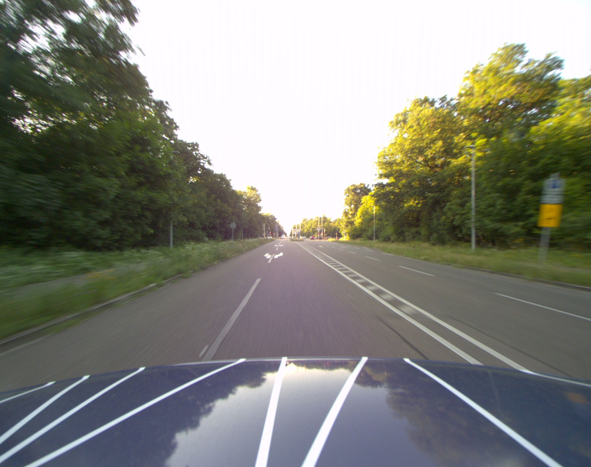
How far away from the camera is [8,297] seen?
438cm

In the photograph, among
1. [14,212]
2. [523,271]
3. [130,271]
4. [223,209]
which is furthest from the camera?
[223,209]

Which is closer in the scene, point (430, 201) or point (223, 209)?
point (430, 201)

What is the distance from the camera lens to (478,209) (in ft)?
63.8

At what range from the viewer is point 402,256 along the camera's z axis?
2066 cm

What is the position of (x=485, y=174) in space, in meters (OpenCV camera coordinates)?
(14.42, -4.45, 18.93)

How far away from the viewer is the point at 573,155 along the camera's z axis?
643 inches

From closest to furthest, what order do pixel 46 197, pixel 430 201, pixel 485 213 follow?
pixel 46 197 → pixel 485 213 → pixel 430 201

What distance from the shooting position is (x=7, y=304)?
14.3 ft

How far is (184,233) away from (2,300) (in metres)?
21.8

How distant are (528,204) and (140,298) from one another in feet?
88.3

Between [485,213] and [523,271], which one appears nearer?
[523,271]

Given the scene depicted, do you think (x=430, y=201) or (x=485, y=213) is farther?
(x=430, y=201)

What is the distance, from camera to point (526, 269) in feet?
32.1

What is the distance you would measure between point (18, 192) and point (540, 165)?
27712 millimetres

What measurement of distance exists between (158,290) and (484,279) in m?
12.2

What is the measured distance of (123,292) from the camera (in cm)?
640

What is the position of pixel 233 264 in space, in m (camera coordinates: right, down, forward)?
(-3.80, 1.89, 14.29)

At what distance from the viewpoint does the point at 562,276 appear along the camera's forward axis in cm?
855

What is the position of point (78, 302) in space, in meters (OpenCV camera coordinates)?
(-4.71, 1.49, 4.88)

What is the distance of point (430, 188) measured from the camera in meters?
26.5

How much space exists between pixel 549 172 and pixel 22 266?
2886 cm

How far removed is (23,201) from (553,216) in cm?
1972
